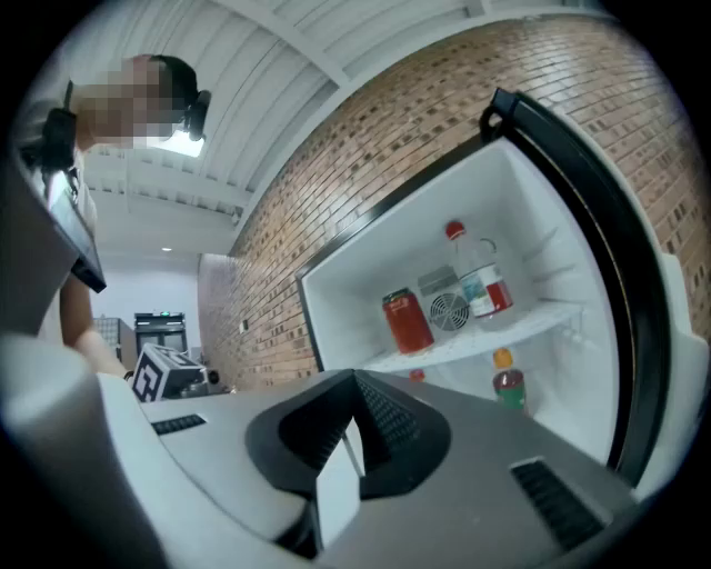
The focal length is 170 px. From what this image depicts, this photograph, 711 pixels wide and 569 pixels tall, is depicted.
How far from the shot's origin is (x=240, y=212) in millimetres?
1701

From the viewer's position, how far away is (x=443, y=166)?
0.160 meters

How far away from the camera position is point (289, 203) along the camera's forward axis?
102.2 centimetres

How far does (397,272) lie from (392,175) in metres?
0.452

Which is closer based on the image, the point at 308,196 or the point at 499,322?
the point at 499,322

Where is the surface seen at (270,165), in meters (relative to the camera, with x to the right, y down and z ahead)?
(-0.761, -1.076, 1.268)

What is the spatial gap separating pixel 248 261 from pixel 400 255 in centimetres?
150.8

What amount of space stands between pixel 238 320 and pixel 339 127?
1877mm

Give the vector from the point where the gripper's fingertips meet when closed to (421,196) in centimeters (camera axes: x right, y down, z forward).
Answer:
(9.2, -15.9, 7.9)

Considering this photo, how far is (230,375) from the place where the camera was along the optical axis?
5.908ft

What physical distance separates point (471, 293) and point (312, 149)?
4.062 feet

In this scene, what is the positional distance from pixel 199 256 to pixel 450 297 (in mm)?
5233

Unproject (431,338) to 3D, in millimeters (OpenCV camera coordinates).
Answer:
(136, 99, 266)

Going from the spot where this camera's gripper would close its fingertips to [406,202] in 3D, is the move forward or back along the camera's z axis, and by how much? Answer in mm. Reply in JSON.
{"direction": "forward", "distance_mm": 87}

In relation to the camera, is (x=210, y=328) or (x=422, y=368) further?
(x=210, y=328)

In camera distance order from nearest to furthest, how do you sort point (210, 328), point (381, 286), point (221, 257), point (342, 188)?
point (381, 286)
point (342, 188)
point (221, 257)
point (210, 328)

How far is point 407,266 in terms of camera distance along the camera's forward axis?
0.366 m

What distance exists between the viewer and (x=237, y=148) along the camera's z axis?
3.374ft

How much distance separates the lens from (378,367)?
264mm

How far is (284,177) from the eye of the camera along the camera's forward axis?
1.116 meters

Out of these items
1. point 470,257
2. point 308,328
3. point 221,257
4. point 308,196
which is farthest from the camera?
point 221,257

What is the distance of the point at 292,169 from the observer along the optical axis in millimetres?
1058

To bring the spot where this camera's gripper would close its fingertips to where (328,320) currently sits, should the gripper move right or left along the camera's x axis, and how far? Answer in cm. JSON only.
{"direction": "left", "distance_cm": 4.1}

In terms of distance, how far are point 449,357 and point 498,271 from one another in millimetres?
142

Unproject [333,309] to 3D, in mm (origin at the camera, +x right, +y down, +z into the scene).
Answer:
(-39, 57, 337)

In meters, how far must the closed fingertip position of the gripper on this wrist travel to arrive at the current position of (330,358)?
0.200

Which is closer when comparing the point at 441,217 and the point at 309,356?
the point at 441,217
